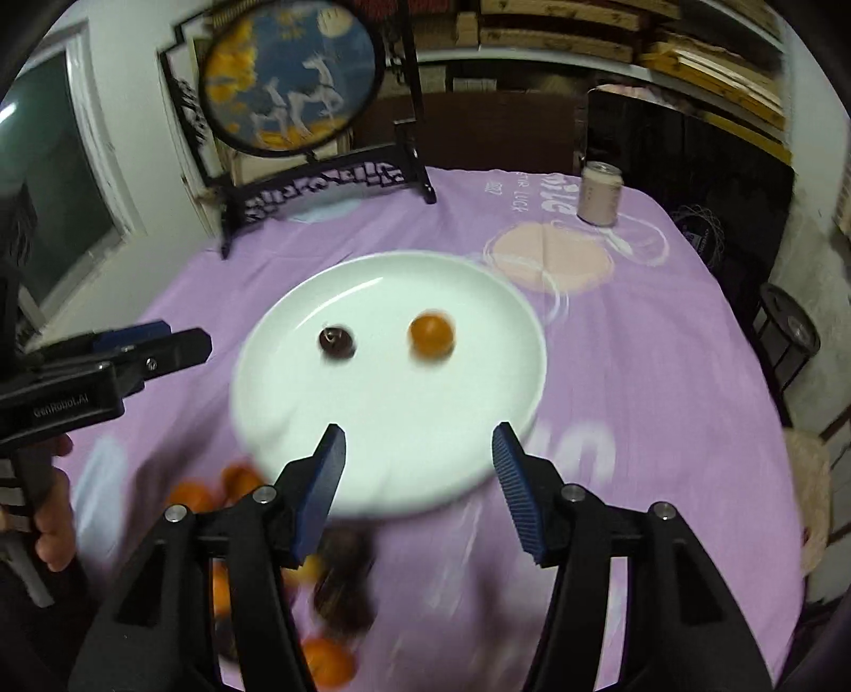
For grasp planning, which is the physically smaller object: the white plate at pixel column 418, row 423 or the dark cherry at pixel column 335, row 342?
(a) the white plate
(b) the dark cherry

b

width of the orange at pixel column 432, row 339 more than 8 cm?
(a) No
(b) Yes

a

